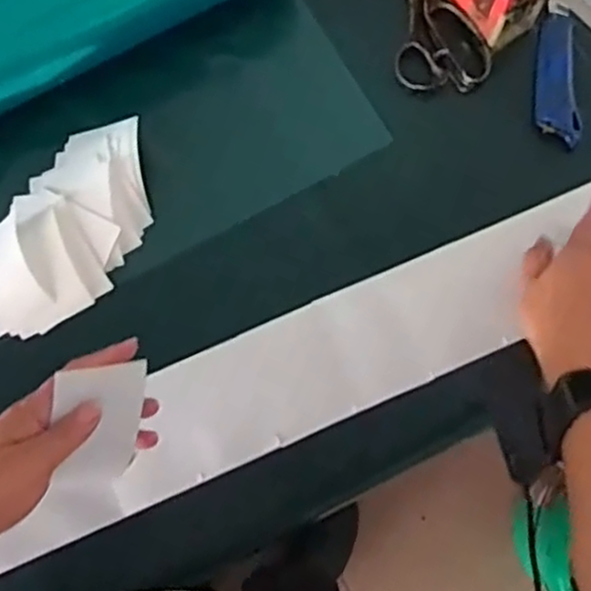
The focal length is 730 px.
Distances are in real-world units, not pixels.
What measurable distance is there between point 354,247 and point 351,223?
0.075 feet

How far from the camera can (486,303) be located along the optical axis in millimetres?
624

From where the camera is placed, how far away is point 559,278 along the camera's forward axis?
1.861 feet

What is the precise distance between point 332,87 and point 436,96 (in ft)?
0.33

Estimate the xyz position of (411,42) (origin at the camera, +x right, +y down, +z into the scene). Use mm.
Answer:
(110, -240, 677)

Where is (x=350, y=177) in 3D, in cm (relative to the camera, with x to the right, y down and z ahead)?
(5.2, -11.0, 67.6)

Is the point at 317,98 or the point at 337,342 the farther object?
the point at 317,98

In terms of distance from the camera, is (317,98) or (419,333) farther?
(317,98)

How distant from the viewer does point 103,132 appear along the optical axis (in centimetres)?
68.1

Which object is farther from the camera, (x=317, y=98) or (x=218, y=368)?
(x=317, y=98)

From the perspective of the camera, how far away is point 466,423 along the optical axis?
2.056ft

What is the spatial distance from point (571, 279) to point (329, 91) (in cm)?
29.4

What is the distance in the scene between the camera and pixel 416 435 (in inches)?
24.87

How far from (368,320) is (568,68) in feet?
0.99

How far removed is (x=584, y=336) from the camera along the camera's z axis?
21.84 inches

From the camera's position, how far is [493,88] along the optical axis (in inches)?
26.68

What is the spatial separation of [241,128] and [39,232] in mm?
218

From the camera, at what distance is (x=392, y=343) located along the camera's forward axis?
2.086 feet

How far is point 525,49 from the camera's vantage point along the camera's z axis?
67.9cm

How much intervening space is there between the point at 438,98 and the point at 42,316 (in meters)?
0.41

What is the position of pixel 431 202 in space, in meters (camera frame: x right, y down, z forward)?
(0.127, -0.087, 0.677)
